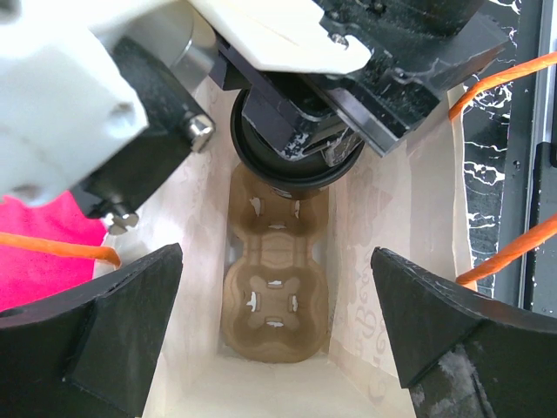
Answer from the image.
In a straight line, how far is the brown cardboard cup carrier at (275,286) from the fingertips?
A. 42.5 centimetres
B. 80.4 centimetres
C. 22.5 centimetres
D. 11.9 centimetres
C

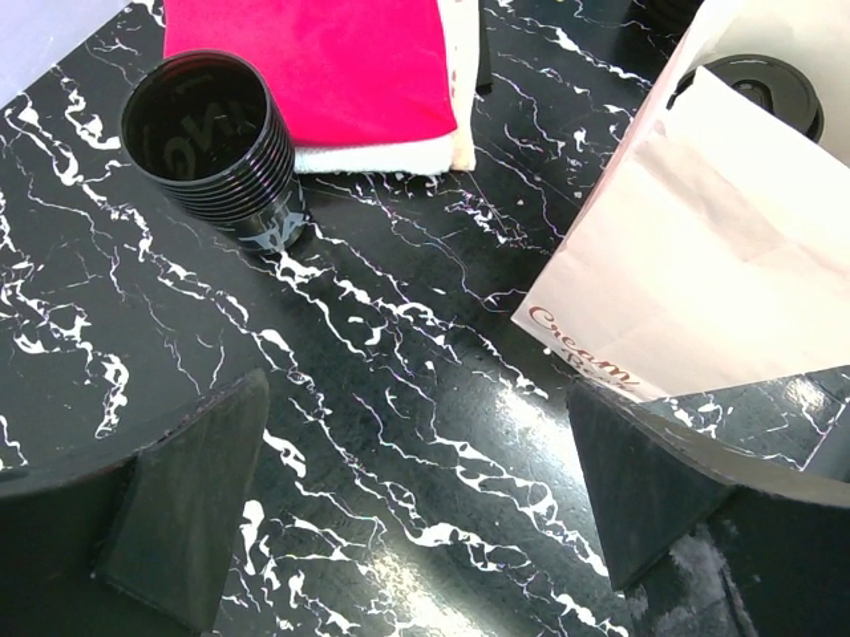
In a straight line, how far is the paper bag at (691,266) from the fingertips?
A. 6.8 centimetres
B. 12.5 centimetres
B

